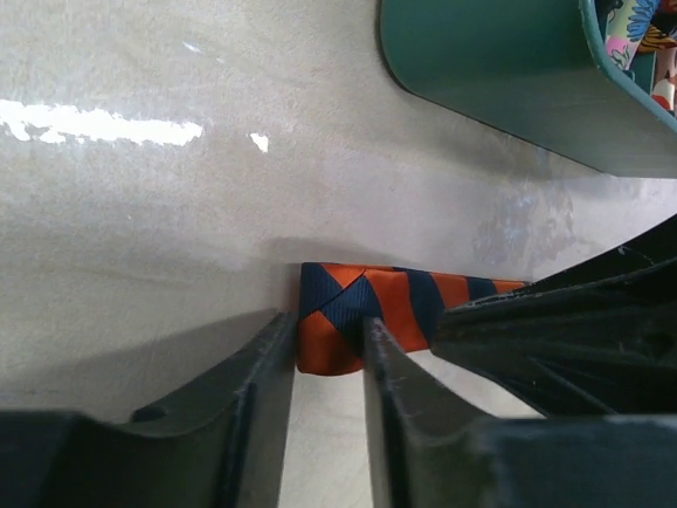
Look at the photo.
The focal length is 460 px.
Need depth of pixel (276, 218) from the camera. Give it in m. Tell me briefly.
=> Maybe 0.158 m.
Along the viewing direction, how far away is pixel (182, 344)? Give it in m. Tell me briefly.
=> Around 0.140 m.
Estimate, in the real 3D scene, the distance from pixel (182, 344) to pixel (139, 302). Give it in m. Tell me briefly.
=> Roughly 0.019 m in a straight line.
What is the direct line distance between pixel (106, 321) and pixel (670, 53)? Give it in m. Tell me briefly.
=> Roughly 0.257 m in a straight line.
